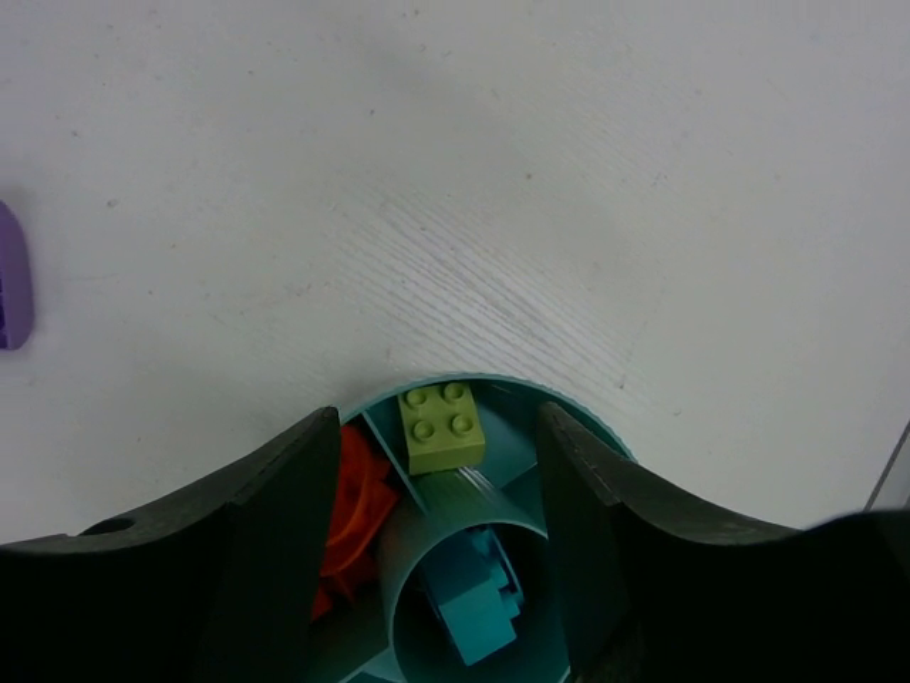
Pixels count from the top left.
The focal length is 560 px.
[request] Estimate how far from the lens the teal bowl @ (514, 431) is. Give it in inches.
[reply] 10.4 in
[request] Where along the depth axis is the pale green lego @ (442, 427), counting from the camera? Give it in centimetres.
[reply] 23.2 cm
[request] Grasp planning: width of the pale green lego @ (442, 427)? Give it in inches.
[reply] 1.2 in
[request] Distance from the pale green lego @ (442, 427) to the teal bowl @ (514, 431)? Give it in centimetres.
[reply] 4.6 cm
